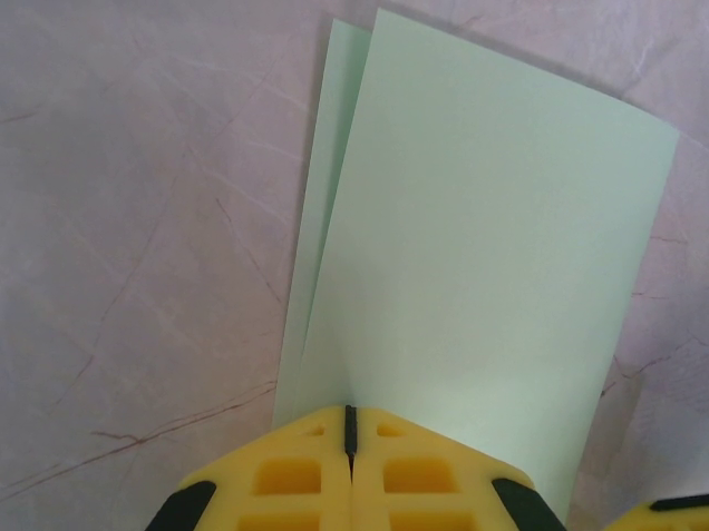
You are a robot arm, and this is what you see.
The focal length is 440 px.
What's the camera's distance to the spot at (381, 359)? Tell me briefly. Looks like 9.4cm.
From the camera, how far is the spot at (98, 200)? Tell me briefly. Maybe 6.6cm.
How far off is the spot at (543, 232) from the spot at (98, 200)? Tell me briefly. It's about 9.5cm.
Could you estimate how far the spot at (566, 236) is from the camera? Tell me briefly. 11.1cm.
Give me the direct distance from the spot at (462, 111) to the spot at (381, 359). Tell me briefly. I'd say 5.4cm.
